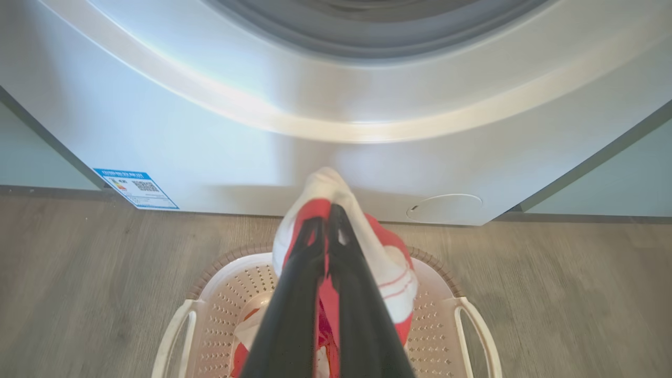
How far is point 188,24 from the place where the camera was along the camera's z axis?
0.184 m

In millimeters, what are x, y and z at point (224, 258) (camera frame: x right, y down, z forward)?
(-119, 85, 283)

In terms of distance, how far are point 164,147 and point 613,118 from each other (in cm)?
45.8

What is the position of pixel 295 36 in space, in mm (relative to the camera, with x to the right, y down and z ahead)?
(-28, -108, 192)

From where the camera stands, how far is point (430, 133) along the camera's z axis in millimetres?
261

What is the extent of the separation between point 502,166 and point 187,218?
1.606 feet

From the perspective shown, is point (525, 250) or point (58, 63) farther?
point (525, 250)

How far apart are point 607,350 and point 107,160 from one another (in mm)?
812

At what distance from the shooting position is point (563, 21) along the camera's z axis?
0.589 ft

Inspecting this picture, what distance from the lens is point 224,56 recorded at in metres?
0.206

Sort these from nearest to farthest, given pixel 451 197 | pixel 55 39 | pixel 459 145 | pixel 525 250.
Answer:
pixel 55 39 → pixel 459 145 → pixel 451 197 → pixel 525 250

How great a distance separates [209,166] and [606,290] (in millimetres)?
730

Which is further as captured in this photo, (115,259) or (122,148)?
(115,259)

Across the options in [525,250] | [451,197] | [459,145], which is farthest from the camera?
[525,250]

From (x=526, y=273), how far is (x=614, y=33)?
0.431 metres

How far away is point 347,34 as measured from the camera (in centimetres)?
19.1

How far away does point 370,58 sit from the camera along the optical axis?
20.9 cm

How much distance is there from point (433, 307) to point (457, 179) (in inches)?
6.35

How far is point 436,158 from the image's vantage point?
29.3 centimetres

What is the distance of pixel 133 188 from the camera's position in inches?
14.38

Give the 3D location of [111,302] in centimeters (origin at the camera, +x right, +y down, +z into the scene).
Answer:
(-33.4, 18.4, 37.6)

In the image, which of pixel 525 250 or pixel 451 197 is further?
pixel 525 250

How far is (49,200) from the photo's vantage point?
0.451m
